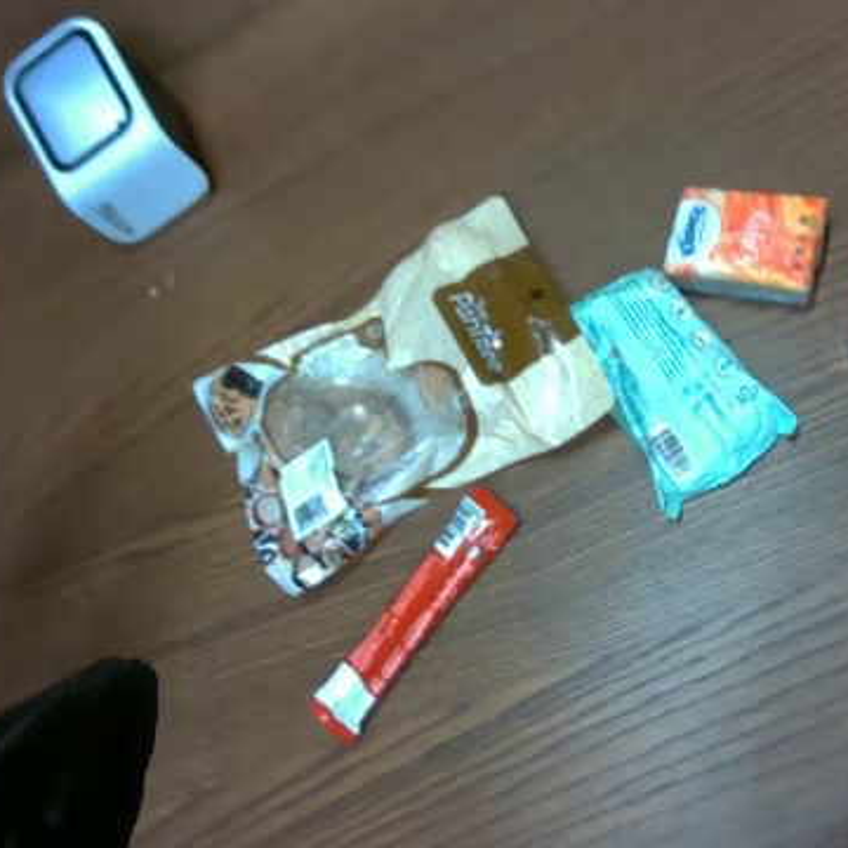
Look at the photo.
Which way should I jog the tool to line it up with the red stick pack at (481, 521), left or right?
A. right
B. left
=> B. left
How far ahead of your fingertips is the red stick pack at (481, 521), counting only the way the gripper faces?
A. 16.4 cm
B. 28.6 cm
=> B. 28.6 cm
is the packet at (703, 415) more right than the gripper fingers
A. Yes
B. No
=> A. Yes
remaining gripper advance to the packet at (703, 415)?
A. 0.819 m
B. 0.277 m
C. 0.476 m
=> B. 0.277 m
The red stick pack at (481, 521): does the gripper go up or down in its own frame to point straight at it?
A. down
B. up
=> A. down
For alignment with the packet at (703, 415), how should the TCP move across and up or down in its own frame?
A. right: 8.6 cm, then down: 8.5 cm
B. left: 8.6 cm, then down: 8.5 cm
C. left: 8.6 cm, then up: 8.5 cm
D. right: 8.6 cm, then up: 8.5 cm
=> A. right: 8.6 cm, then down: 8.5 cm
